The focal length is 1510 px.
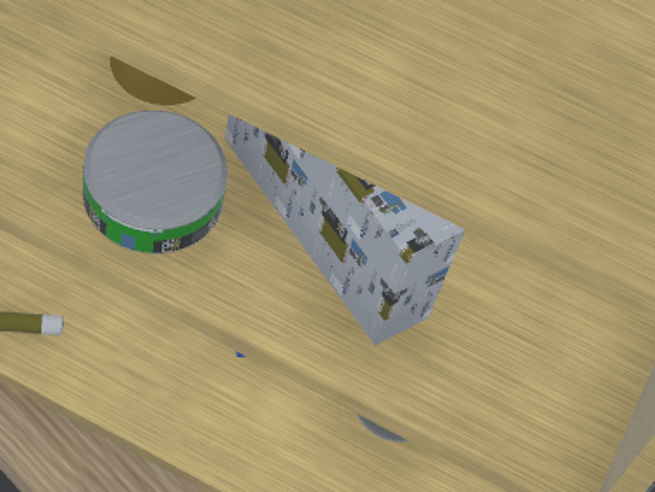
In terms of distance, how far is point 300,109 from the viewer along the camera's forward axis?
701 mm

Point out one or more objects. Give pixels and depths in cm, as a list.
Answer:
- battery (26,323): 107.3 cm

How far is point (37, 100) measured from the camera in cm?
93.8

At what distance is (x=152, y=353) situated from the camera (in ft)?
3.580

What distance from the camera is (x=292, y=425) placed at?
107.7 centimetres
